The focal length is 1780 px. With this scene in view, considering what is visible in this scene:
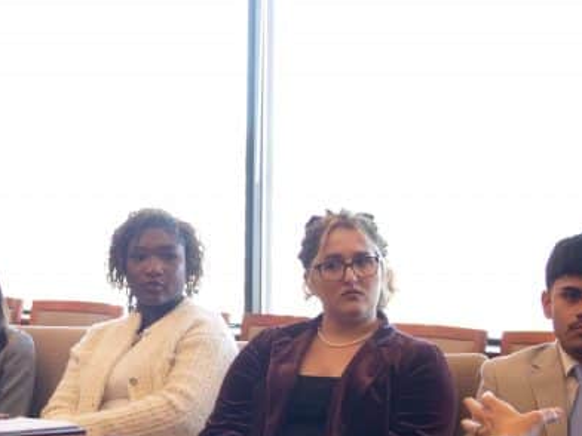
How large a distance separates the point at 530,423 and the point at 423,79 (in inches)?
177

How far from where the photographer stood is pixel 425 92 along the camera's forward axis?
279 inches

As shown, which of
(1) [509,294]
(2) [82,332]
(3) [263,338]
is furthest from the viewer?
(1) [509,294]

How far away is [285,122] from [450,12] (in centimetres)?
91

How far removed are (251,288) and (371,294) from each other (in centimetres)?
335

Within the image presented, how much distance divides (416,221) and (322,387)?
3.01 m

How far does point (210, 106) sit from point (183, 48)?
0.99 feet

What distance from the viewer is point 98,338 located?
16.4ft

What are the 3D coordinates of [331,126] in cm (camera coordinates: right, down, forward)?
(17, -38, 736)

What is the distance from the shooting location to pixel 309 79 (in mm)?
7424

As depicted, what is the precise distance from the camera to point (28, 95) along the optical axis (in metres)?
8.50

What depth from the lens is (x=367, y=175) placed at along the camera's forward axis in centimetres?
725

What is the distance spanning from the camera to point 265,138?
24.7 feet

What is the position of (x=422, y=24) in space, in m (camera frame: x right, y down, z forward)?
(0.52, -0.76, 7.09)

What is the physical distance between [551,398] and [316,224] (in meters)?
0.87

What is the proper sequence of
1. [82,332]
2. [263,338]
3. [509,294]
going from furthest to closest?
[509,294] → [82,332] → [263,338]

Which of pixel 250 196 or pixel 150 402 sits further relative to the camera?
pixel 250 196

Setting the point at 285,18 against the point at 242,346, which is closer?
the point at 242,346

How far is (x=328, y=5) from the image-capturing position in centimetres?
734

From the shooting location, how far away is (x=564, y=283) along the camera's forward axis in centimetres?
385

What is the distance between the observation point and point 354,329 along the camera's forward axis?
4232 millimetres

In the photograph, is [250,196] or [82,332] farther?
[250,196]

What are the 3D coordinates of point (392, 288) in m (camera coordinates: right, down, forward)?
(0.25, 0.17, 4.42)
